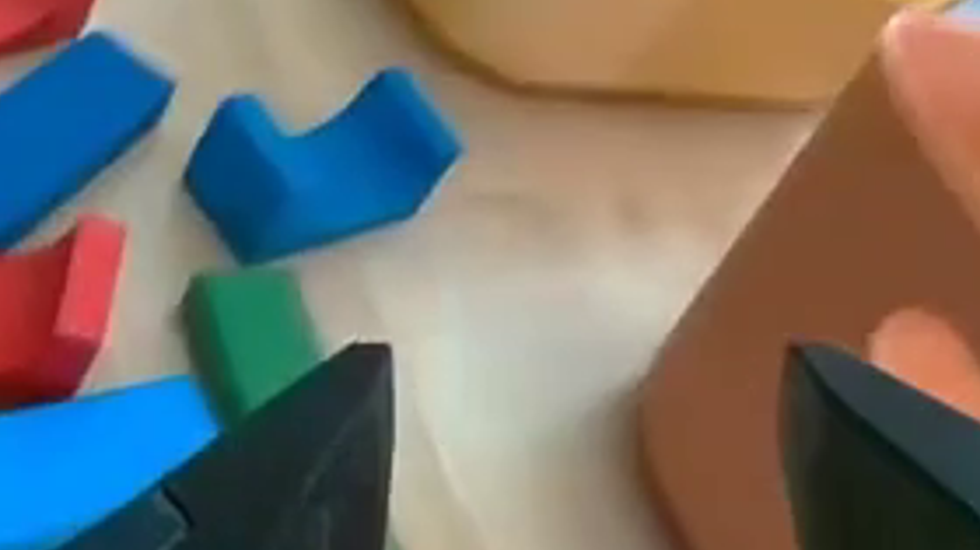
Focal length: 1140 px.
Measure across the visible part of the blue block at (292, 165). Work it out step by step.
Actual span: about 6.7 cm
Edges: (189, 194), (445, 124)
Apparent span = sqrt((445 - 189)^2 + (194 - 124)^2) = 265 px
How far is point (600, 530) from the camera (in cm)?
26.8
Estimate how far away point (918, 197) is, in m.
0.215
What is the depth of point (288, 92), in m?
0.320
